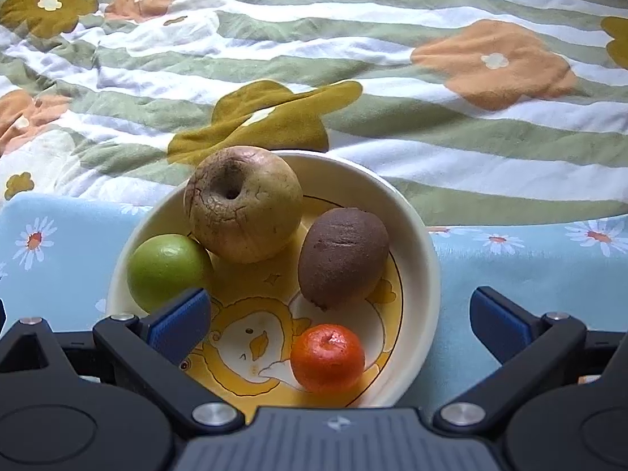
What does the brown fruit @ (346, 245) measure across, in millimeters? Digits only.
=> 48
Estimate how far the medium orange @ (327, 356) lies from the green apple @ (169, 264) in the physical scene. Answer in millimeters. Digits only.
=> 101
